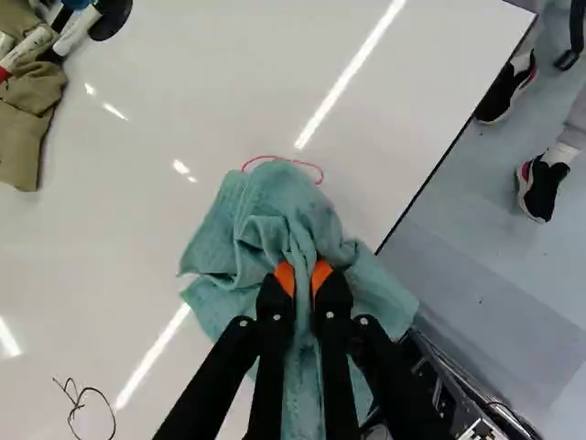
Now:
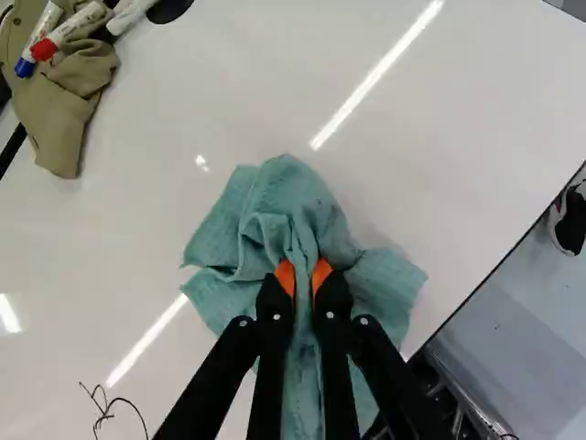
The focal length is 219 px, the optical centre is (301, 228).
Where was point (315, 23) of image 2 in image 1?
[233, 23]
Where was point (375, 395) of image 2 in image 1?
on the gripper
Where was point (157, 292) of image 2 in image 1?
[112, 286]
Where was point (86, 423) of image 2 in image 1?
[62, 416]
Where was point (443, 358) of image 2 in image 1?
[432, 337]
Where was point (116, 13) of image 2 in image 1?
[61, 35]
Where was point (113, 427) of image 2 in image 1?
[85, 417]
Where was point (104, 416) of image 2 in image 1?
[76, 407]
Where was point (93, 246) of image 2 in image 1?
[55, 250]
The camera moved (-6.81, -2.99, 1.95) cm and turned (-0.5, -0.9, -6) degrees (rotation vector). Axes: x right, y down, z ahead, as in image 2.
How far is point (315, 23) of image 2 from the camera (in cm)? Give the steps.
Same point in image 1: (233, 23)
Lens distortion: small
With the camera's turn undone = (233, 23) rotated by (0.5, 0.9, 6) degrees = (258, 14)
Disparity in x = 258 - 315 = -57 px
Pixels from centre = 258 - 301 = -43 px
Depth = (focal length * move right - pixels from centre * move ahead) / disparity = (219 * (-6.81) - (-43) * 1.95) / (-57) = (-1491.39 - (-83.85)) / (-57) = -1407.54 / (-57) = 24.7 cm
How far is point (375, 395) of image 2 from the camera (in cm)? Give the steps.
Same point in image 1: it moves with the camera, so can't triangulate
Depth by eye: about 10.5 cm
